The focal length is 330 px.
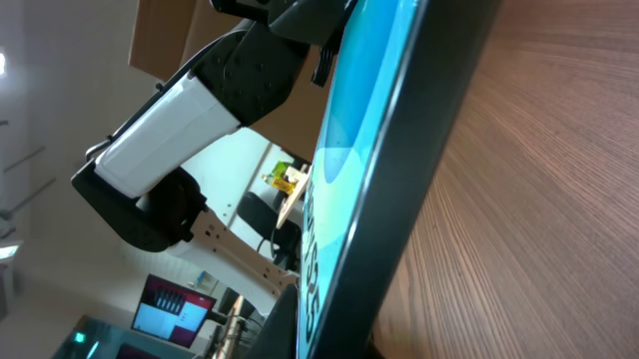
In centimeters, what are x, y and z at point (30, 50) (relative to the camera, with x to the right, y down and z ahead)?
(-225.7, -101.4, 253.4)

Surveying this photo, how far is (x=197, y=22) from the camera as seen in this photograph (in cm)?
89.3

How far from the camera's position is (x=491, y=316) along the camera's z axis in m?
0.340

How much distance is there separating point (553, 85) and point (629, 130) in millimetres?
132

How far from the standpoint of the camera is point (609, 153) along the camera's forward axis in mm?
305

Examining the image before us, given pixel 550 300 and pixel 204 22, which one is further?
pixel 204 22

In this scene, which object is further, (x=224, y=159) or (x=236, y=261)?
(x=224, y=159)

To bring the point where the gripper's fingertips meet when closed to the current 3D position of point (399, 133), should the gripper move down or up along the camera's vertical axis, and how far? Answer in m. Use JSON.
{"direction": "up", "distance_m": 0.041}

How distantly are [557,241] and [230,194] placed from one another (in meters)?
3.095

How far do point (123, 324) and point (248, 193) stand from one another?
7.744 ft

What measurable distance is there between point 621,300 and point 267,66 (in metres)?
0.323

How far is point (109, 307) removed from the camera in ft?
11.951

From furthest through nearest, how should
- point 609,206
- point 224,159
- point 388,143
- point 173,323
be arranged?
1. point 224,159
2. point 173,323
3. point 609,206
4. point 388,143

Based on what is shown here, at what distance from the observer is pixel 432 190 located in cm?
55.3

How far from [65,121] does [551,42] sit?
134.90 inches

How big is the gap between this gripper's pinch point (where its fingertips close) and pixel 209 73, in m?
0.210

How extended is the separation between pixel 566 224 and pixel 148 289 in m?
1.767

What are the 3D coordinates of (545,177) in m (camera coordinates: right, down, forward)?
(0.256, -0.002, 0.358)

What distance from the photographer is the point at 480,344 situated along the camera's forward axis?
337 mm

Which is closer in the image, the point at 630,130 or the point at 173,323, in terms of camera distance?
the point at 630,130

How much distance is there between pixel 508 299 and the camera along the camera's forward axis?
0.331 metres

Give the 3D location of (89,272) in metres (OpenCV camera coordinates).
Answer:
(-2.456, 1.020, 3.470)

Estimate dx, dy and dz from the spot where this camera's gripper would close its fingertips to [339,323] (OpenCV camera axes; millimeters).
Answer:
(4, -10, -40)

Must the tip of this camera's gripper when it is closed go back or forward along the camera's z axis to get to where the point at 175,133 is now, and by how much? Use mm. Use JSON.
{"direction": "forward", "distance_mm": 196}

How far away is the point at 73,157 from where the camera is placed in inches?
114.63

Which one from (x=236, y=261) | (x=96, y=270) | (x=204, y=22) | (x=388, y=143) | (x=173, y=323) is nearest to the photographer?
(x=388, y=143)

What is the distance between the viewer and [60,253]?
336.9 centimetres
